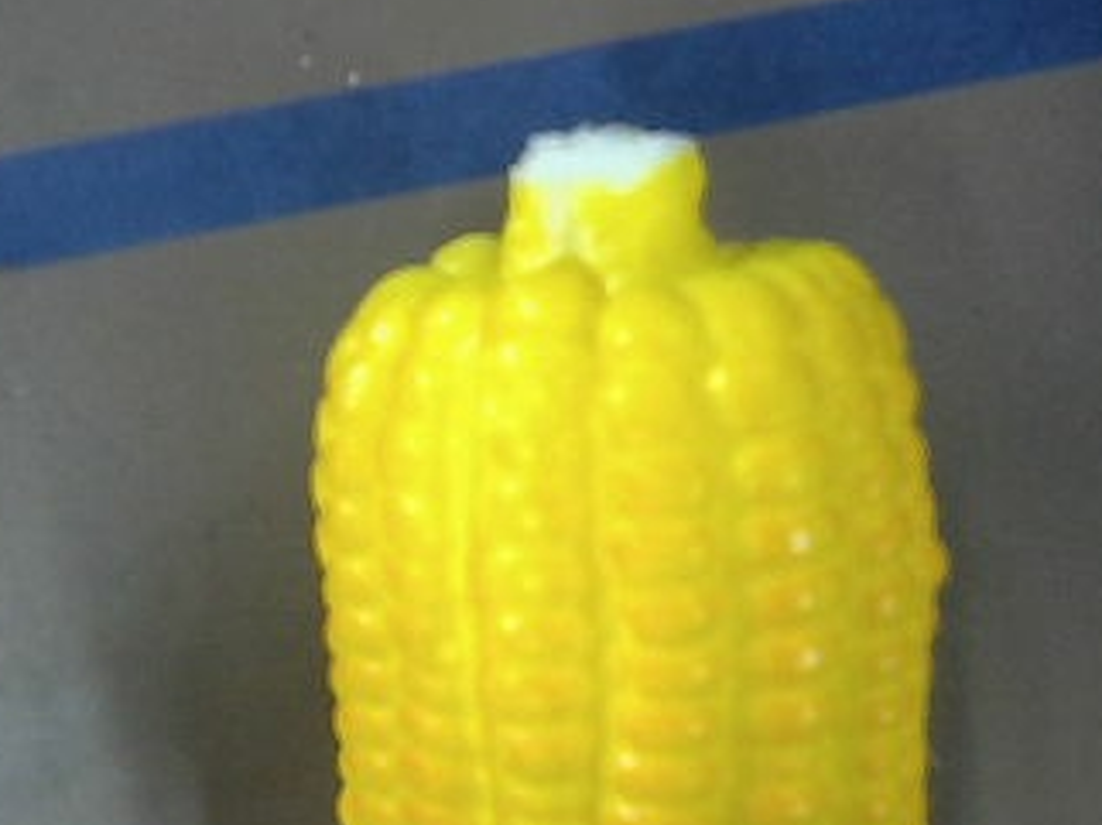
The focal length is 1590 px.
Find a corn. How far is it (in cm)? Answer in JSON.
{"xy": [628, 515], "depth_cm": 11.6}
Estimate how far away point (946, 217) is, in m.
0.16
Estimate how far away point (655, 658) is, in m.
0.12
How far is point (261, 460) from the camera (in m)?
0.15
